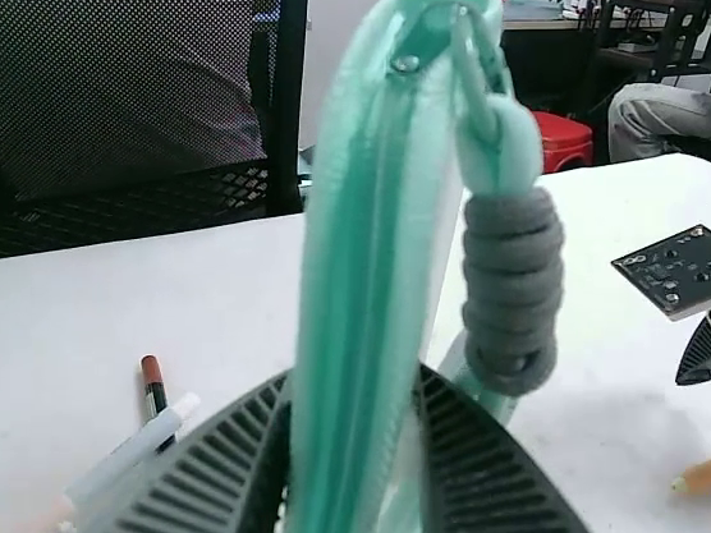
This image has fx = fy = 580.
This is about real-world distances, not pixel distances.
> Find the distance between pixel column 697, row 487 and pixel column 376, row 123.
~34.9 centimetres
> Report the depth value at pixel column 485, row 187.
~10.3 centimetres
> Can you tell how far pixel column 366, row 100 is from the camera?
~9.2 centimetres
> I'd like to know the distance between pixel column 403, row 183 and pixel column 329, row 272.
~1.9 centimetres
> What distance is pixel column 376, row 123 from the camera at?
~9.0 centimetres
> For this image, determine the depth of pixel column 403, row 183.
~9.2 centimetres
